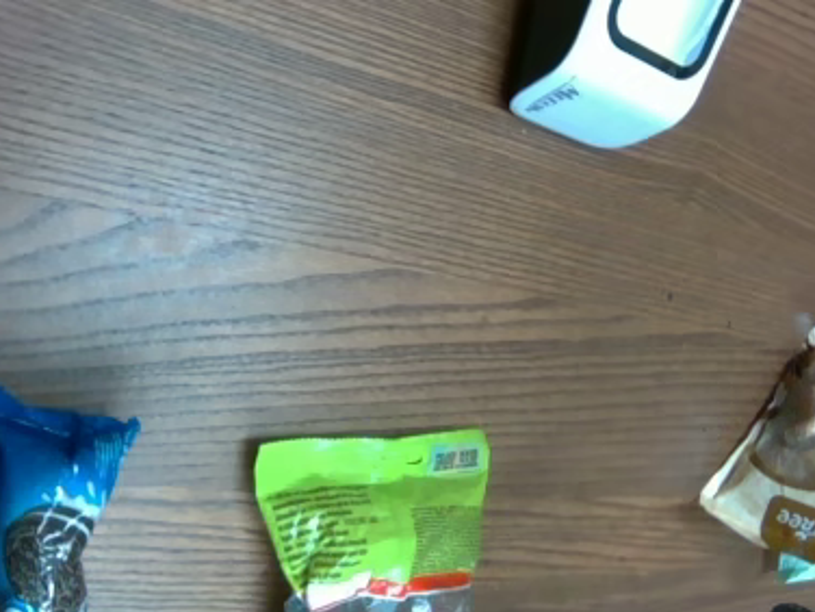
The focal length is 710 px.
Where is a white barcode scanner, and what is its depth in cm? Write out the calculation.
Pixel: (614, 55)
Edges: (514, 73), (707, 73)
Apparent size = 707 − 514 = 193 px
Actual size ≈ 10.0 cm
Distance = focal length × actual size / apparent size = 710 × 10.0 / 193 = 36.8 cm
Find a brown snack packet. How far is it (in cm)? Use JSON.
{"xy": [811, 489], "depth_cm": 48.4}
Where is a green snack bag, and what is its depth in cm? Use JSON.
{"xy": [367, 500], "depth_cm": 37.3}
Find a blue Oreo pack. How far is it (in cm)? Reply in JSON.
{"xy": [55, 448], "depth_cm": 27.2}
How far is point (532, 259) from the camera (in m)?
0.41
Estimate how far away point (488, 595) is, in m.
0.42
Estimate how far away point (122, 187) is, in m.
0.30
